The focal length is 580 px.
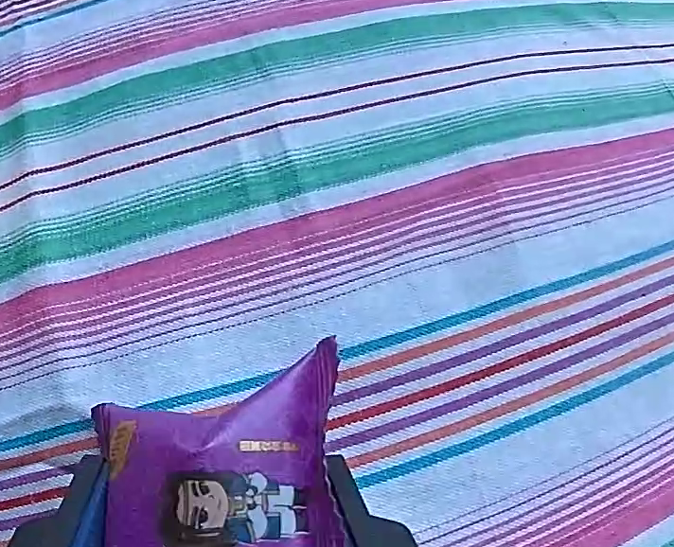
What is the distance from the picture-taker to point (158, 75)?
6.71 inches

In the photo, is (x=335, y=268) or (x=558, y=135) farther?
(x=558, y=135)

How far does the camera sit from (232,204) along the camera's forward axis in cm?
15.5

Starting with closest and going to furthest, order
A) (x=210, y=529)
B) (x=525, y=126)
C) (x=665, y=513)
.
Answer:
1. (x=210, y=529)
2. (x=665, y=513)
3. (x=525, y=126)

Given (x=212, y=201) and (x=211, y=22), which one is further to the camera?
(x=211, y=22)

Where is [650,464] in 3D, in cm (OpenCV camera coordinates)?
(8.8, 4.8, 13.6)

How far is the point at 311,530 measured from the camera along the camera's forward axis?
9.3 centimetres

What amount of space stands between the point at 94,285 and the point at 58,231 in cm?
2.0

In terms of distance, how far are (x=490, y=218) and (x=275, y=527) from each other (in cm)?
10.4

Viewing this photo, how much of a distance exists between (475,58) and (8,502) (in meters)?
0.193

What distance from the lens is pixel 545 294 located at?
0.153 meters

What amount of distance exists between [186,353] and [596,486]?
111 mm

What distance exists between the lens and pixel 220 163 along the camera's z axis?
0.524 ft

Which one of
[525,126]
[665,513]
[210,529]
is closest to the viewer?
[210,529]

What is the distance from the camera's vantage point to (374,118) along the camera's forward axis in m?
0.171

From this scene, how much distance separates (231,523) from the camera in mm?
89

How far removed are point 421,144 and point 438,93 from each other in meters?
0.022

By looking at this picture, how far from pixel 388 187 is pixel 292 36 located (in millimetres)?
64

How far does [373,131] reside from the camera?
0.554 feet

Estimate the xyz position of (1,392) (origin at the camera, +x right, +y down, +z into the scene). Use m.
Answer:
(-0.085, 0.030, 0.128)

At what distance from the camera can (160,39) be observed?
0.582 feet

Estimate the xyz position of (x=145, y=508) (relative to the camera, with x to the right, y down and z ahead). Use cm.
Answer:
(-3.2, 4.0, 8.9)

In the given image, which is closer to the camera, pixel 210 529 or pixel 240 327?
pixel 210 529
